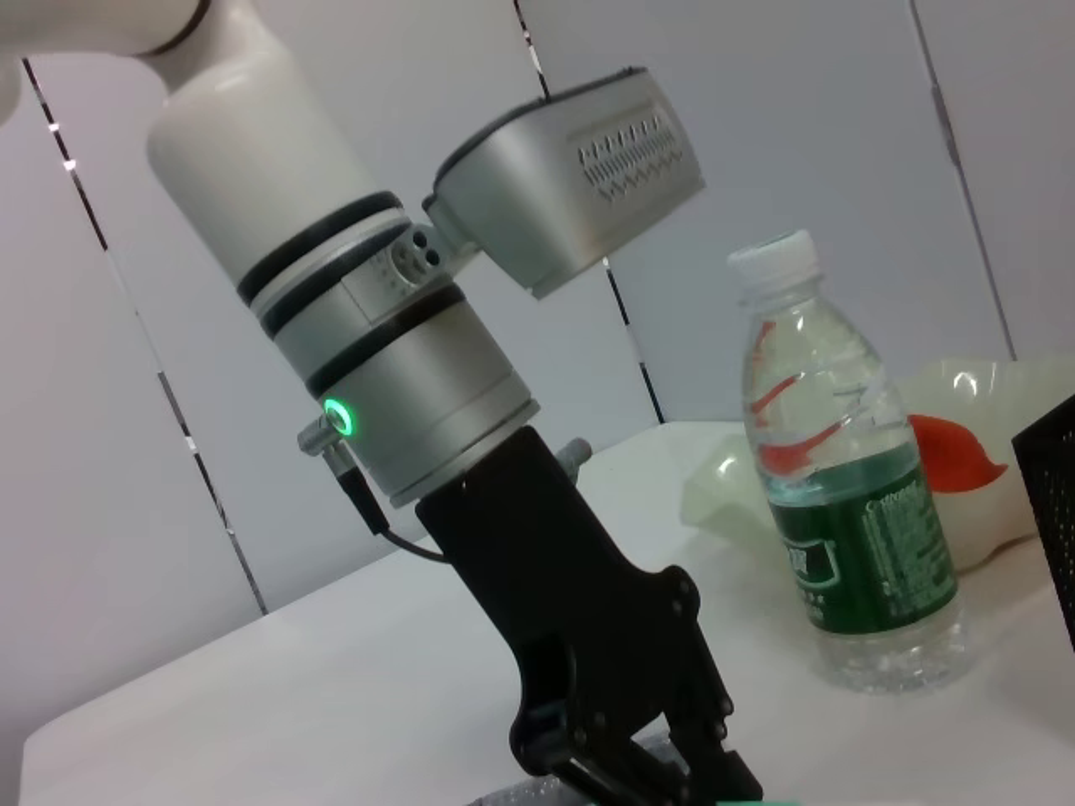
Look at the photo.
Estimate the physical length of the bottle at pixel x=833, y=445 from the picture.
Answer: 177 mm end to end.
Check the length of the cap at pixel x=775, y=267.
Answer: Probably 28 mm.
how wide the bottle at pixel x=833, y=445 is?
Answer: 57 mm or so.
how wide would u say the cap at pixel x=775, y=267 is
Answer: It measures about 18 mm.
